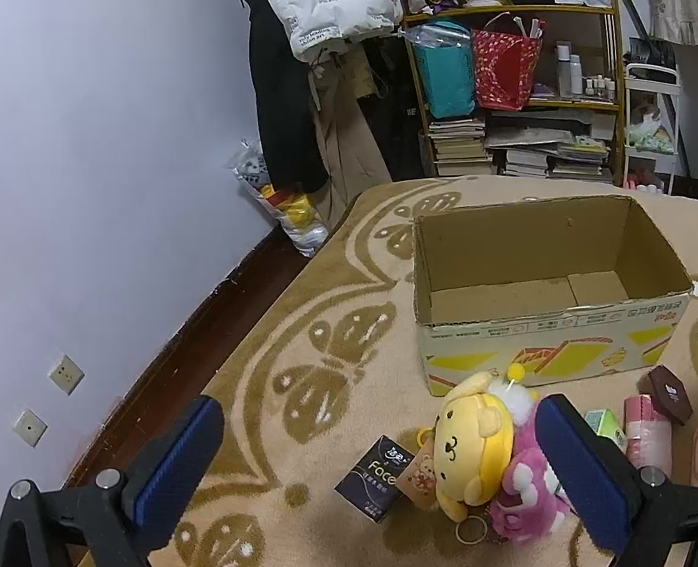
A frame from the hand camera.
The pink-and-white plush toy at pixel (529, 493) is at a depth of 195 mm.
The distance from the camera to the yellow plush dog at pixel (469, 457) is 219 mm.
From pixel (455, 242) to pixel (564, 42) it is 1070 mm.
